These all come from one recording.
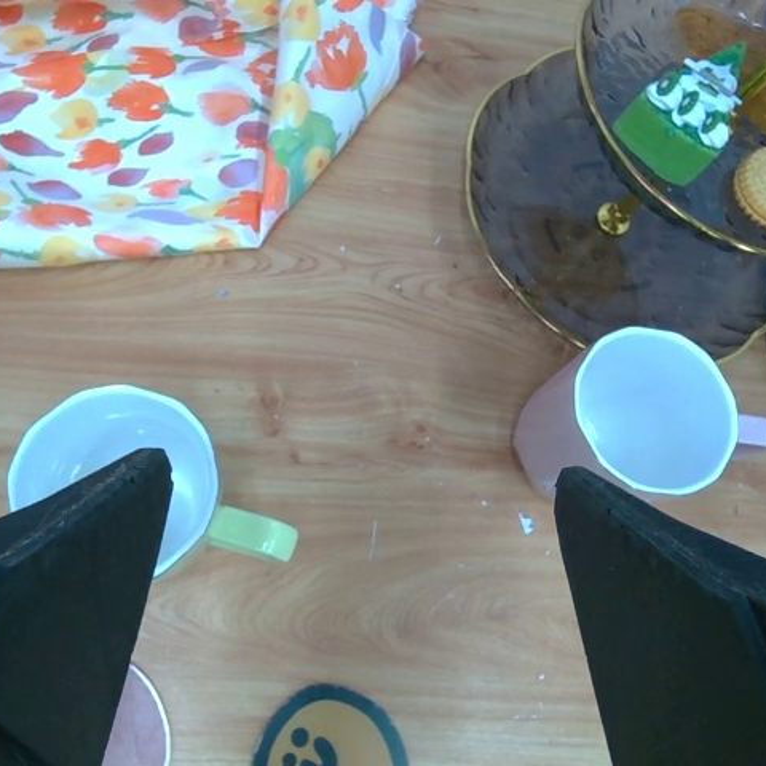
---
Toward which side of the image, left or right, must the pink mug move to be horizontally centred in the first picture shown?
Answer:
left
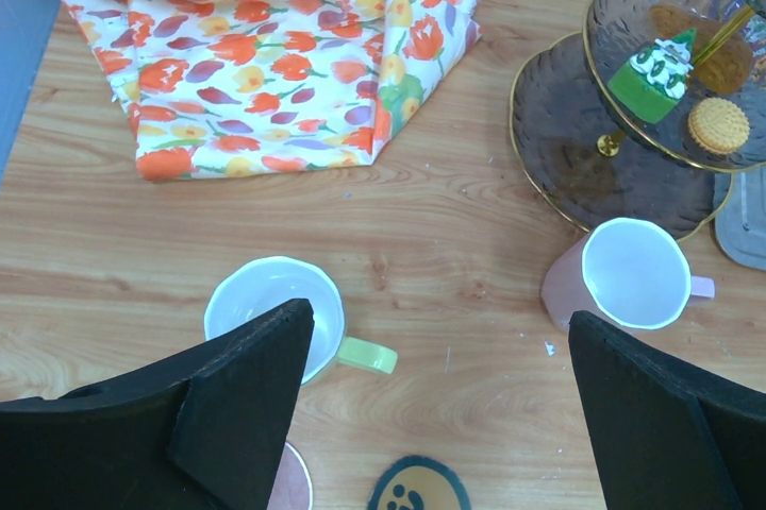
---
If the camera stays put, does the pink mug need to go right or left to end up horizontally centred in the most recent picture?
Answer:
left
